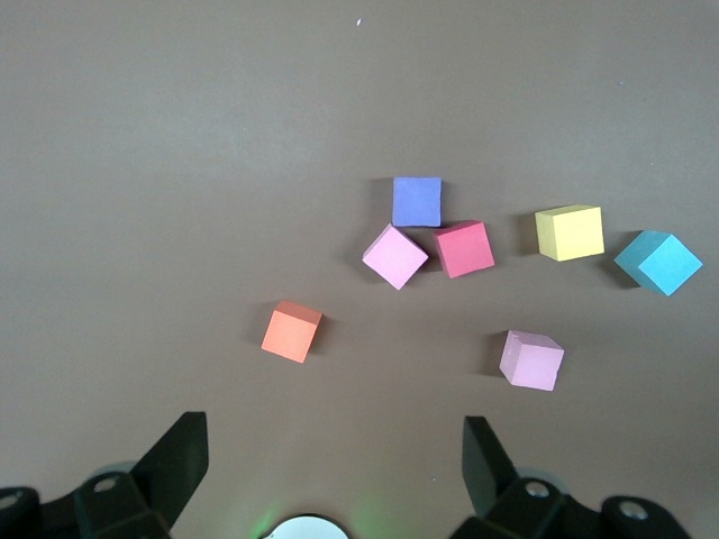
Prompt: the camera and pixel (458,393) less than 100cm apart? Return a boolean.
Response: True

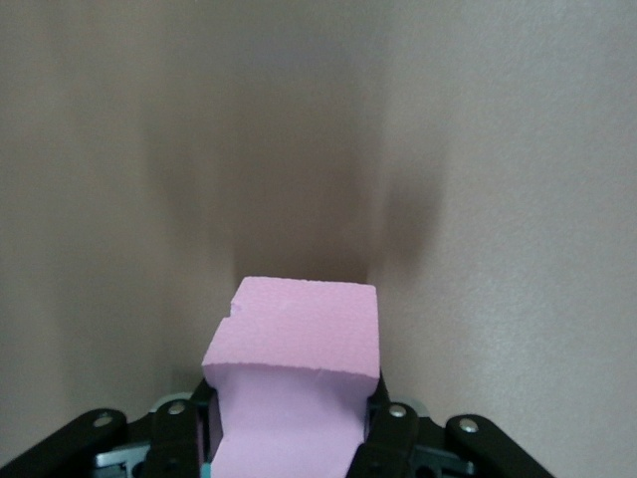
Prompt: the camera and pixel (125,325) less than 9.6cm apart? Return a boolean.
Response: False

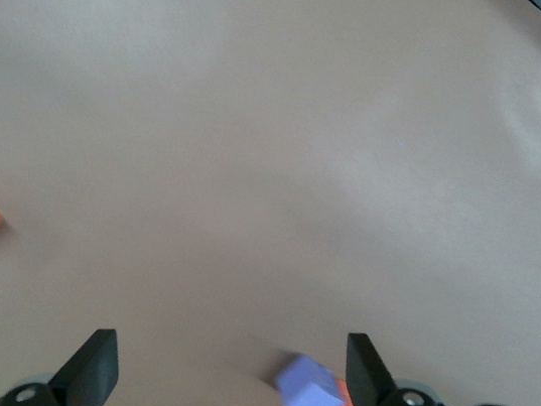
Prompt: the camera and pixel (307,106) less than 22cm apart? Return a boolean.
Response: False

